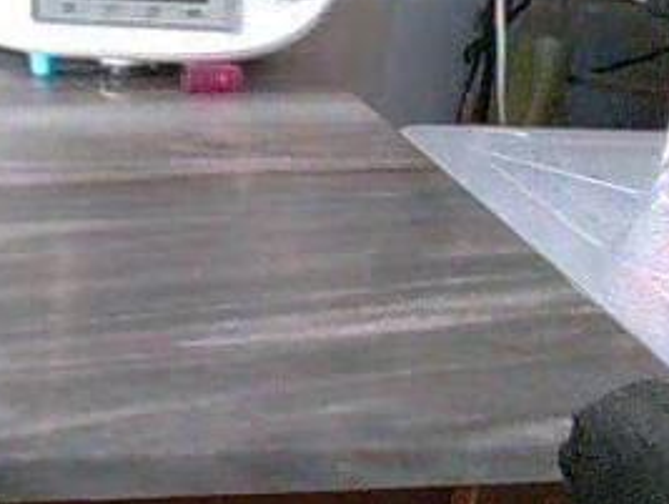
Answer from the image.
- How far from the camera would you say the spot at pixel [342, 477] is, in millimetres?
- approx. 287 millimetres
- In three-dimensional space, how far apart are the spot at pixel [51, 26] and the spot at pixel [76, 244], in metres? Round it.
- approx. 0.26 metres
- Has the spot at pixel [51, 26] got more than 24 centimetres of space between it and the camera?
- yep
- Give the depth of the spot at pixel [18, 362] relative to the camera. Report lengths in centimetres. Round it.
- approx. 30 centimetres
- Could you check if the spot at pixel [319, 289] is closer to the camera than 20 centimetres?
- nope
